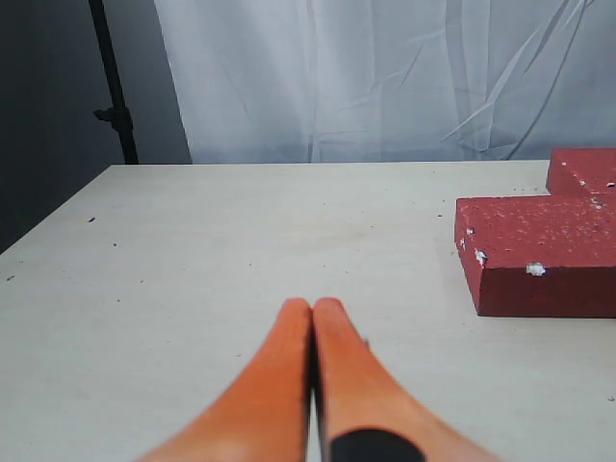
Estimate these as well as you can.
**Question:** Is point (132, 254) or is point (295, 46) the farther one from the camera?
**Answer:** It's point (295, 46).

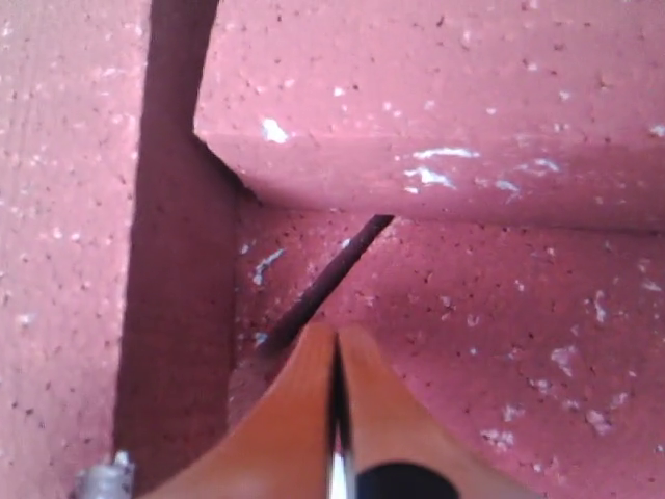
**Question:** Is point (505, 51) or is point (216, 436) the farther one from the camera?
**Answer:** It's point (216, 436).

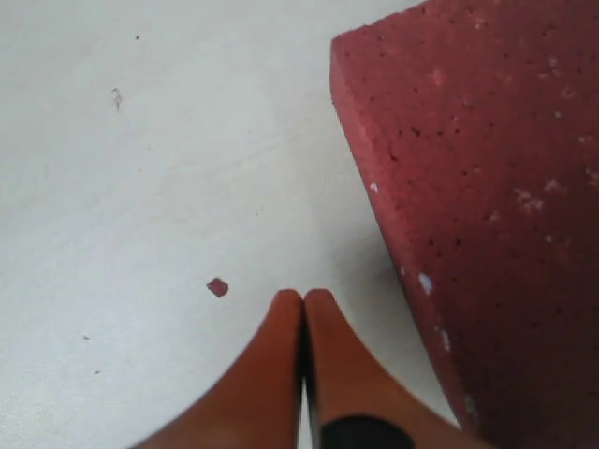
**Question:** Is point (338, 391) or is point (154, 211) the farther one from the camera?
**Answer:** It's point (154, 211).

